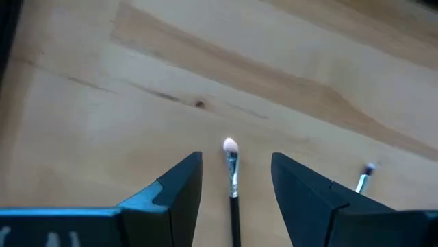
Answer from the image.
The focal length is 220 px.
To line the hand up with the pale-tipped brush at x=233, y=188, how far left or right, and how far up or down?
2 mm to the left / 34 mm down

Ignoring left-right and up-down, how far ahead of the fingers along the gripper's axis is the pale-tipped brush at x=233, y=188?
about 28 mm

